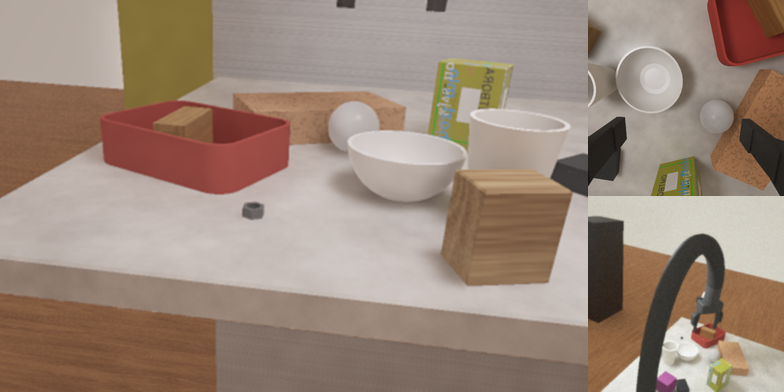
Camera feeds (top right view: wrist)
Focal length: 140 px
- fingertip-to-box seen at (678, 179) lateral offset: Left 11 mm.
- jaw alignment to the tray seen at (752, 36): Right 116 mm, up 96 mm.
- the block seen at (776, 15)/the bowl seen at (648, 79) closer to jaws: The bowl.
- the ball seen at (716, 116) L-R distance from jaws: Right 50 mm.
